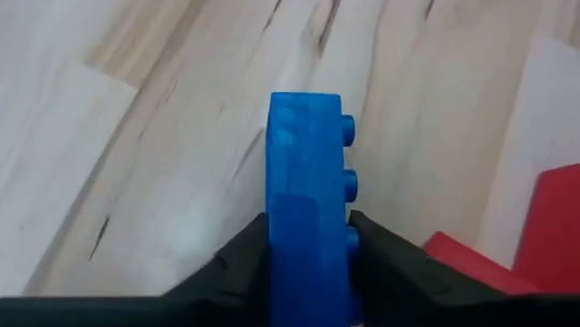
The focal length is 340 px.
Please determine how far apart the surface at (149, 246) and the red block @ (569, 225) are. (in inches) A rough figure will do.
My estimate is 5 inches.
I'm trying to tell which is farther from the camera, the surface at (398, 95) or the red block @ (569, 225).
The surface at (398, 95) is farther.
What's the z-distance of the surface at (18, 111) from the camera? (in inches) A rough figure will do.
Maybe 4 inches.
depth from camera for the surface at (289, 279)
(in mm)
Looks like 82 millimetres.
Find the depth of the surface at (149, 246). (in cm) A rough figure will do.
Close to 11 centimetres.
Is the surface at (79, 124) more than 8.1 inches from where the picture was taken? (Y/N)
N.
